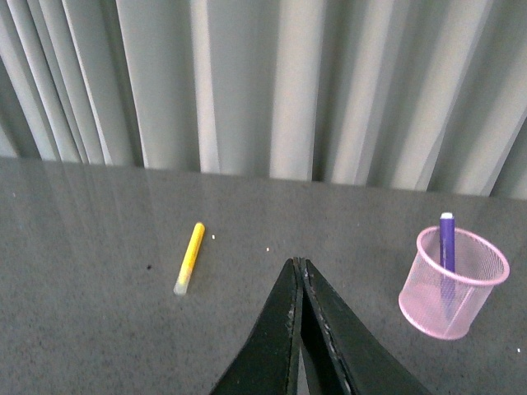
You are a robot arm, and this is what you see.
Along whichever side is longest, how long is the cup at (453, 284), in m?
About 0.126 metres.
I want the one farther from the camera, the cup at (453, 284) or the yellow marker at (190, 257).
The yellow marker, it's more distant.
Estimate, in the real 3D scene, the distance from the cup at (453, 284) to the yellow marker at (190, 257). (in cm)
31.1 centimetres
